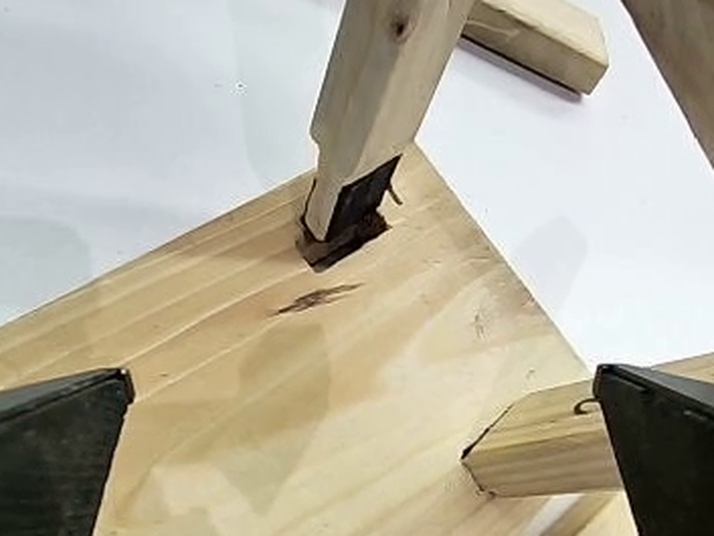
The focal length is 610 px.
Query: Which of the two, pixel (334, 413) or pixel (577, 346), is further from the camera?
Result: pixel (577, 346)
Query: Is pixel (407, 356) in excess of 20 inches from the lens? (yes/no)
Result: no
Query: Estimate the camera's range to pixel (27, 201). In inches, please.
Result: 7.8
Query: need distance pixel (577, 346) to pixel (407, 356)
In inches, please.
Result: 3.9
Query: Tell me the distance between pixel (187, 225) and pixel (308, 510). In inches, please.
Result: 4.2
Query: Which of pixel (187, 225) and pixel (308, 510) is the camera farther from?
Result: pixel (187, 225)
